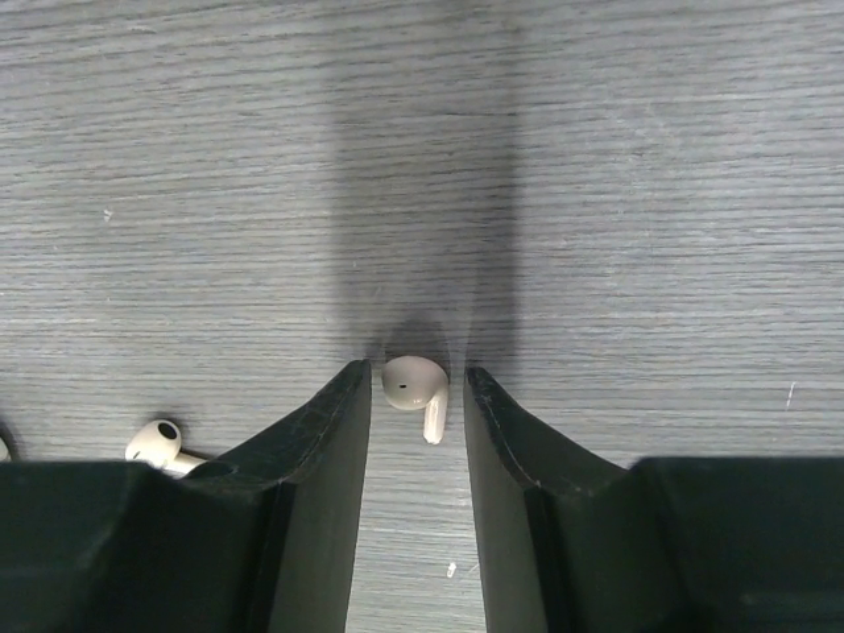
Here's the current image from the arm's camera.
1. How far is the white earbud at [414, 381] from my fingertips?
I'd put it at 5mm.
